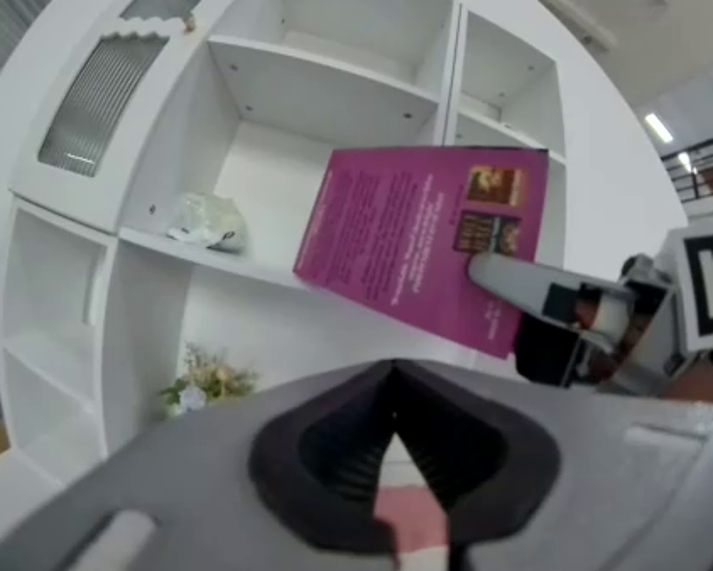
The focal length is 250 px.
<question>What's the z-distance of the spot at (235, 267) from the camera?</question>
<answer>29.3 cm.</answer>
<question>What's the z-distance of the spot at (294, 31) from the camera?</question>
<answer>46.3 cm.</answer>
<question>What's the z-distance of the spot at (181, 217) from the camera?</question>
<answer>36.7 cm.</answer>
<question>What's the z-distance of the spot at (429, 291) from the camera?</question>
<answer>19.6 cm.</answer>
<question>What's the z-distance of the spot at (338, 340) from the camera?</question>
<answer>56.1 cm.</answer>
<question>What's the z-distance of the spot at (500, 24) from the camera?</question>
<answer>31.3 cm.</answer>
